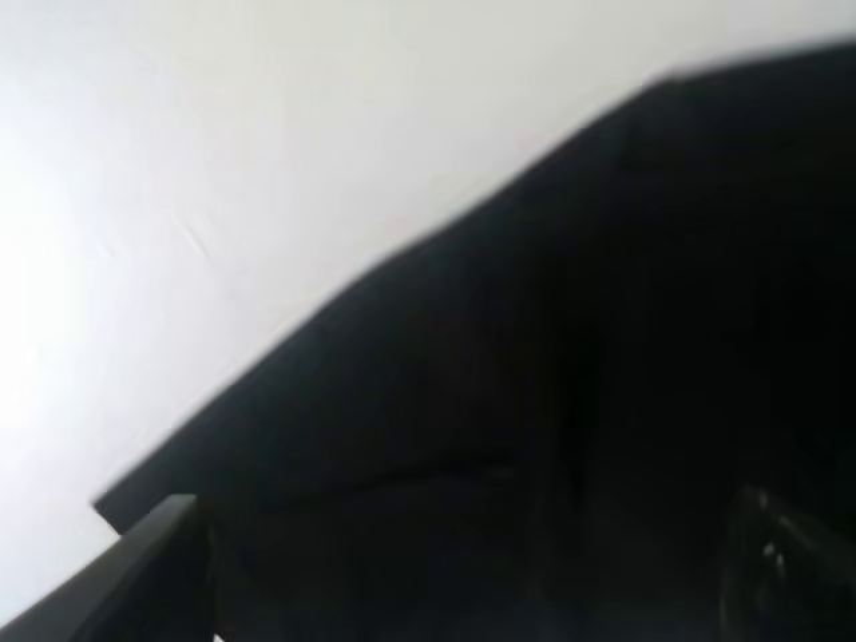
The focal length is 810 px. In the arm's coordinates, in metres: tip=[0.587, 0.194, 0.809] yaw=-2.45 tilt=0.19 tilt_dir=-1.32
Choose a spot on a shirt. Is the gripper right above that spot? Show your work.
Shirt: at (562, 401)
Spot straight below the gripper: (421, 373)
Gap right in the picture ≈ 0.035 m
Gap up in the picture ≈ -0.008 m
Picture right, in the arm's axes = (cos(yaw), sin(yaw)) = (cos(-2.45), sin(-2.45)) = (-0.770, -0.638)
Picture up, in the arm's axes = (-sin(yaw), cos(yaw)) = (0.638, -0.770)
Move = gap right × picture right + gap up × picture up = 0.035 × (-0.770, -0.638) + (-0.008) × (0.638, -0.770) = (-0.032, -0.016) m
New position = tip + move = (0.587, 0.194) + (-0.032, -0.016) = (0.555, 0.178) m
Length of the move = √((-0.032)² + (-0.016)²) = 0.036 m
Lined up (within 0.02 m)? 0.036 ≥ 0.02, so no
